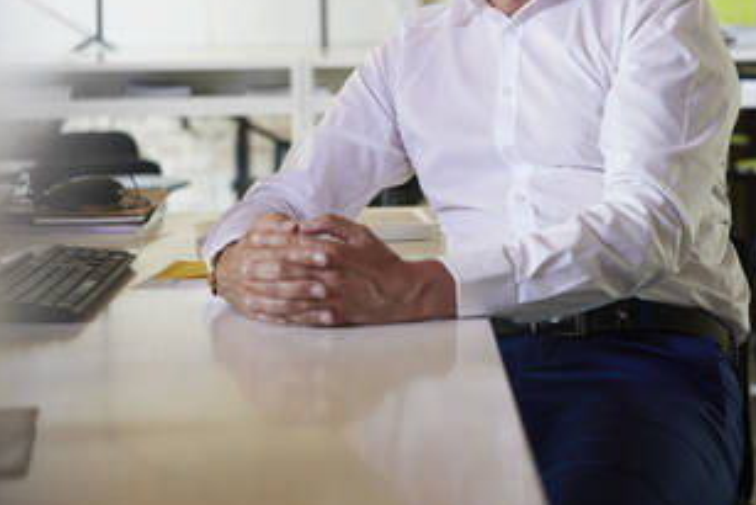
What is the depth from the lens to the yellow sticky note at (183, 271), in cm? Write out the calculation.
Edge pixels: (151, 278), (207, 273)
Actual size across the line of sight ≈ 6.2 cm
Apparent size = √((207 - 151)² + (278 - 273)²) = 56 px
Focal length ≈ 1340 px
Depth = focal length · actual size / apparent size = 1340 · 6.2 / 56 = 148.4 cm
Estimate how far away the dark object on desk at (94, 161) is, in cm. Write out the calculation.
Edge pixels: (29, 183), (158, 165)
Actual size across the line of sight ≈ 21.1 cm
Apparent size = √((158 - 29)² + (183 - 165)²) = 130 px
Depth = focal length · actual size / apparent size = 1340 · 21.1 / 130 = 217.5 cm
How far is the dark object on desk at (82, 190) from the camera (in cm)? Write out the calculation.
Edge pixels: (40, 195), (125, 191)
Actual size across the line of sight ≈ 11.6 cm
Apparent size = √((125 - 40)² + (195 - 191)²) = 85 px
Depth = focal length · actual size / apparent size = 1340 · 11.6 / 85 = 182.9 cm
